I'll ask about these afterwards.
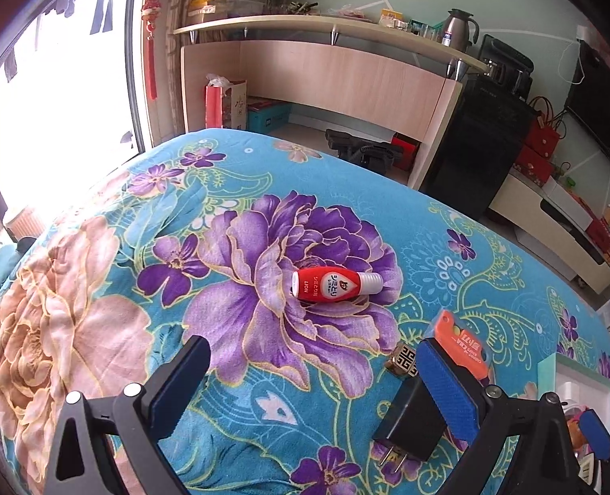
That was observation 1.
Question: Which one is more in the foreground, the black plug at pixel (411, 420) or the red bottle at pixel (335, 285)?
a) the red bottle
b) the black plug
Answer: b

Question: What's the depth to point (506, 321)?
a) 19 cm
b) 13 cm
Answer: a

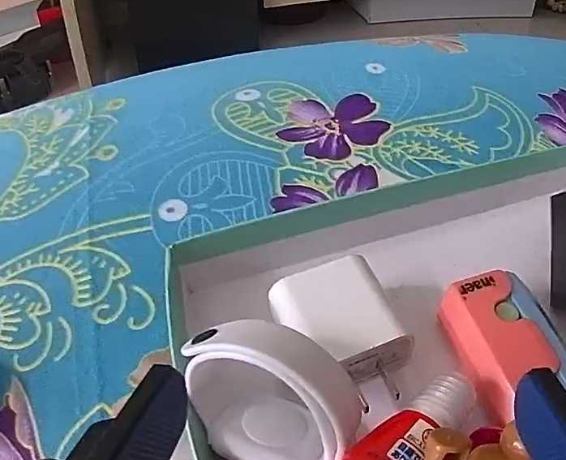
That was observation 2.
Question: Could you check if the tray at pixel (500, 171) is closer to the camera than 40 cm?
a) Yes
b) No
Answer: a

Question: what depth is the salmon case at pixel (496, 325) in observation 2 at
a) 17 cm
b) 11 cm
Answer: a

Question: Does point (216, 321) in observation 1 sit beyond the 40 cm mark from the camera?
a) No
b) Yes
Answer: a

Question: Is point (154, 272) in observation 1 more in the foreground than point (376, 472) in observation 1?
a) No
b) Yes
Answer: a

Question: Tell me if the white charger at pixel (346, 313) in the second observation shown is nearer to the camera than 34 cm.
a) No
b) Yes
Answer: b

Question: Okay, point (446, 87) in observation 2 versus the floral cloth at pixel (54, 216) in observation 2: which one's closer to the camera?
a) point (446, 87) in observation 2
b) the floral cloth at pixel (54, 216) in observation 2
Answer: b

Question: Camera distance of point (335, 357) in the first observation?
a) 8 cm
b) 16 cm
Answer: b

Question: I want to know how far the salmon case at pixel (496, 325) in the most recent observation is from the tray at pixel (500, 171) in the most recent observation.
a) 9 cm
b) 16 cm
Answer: a

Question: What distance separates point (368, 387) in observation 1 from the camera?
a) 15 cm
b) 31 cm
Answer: a

